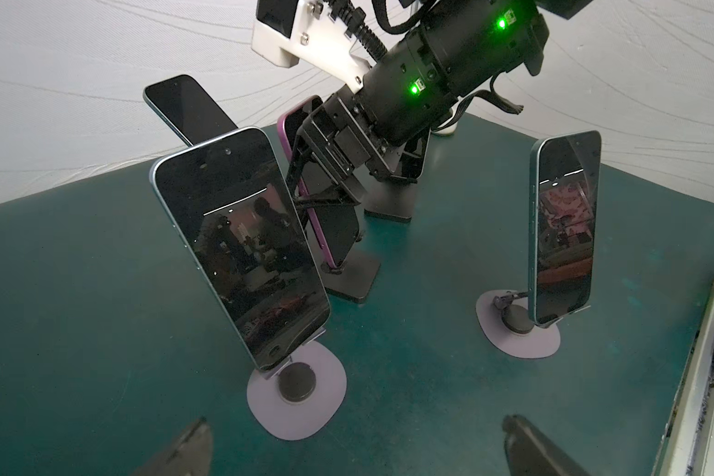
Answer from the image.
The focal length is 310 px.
The gap between the jaw tips and the purple-edged phone near 333,221 is about 0.24 meters.
